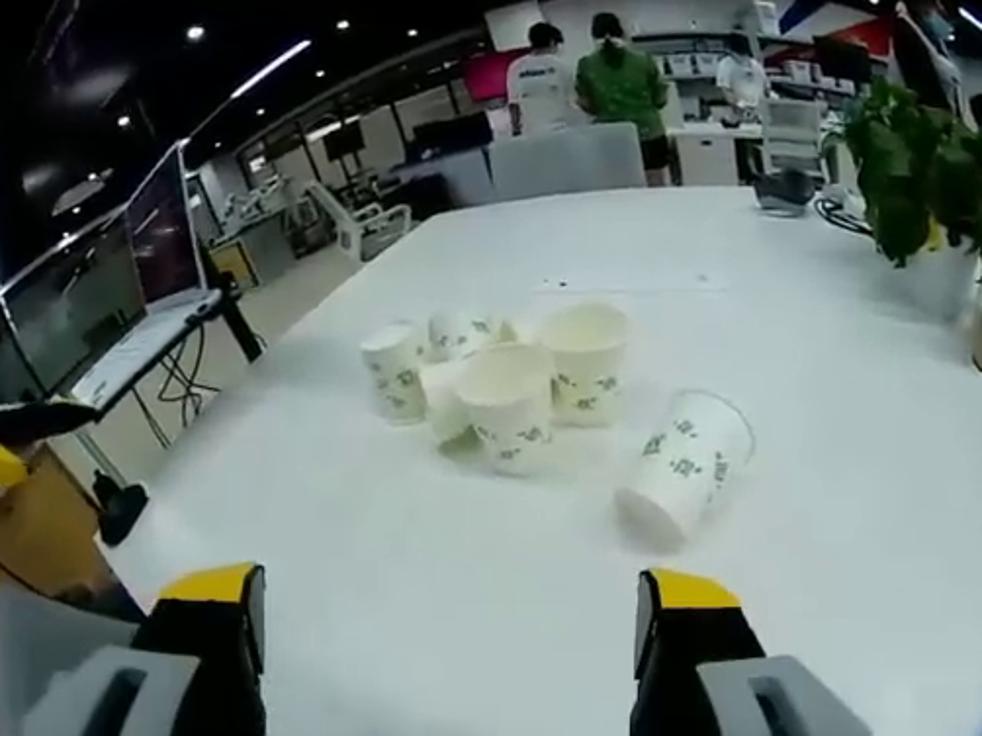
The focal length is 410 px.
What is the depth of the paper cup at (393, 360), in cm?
41.0
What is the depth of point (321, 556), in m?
0.293
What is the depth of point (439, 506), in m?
0.309
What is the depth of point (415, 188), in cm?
392.8
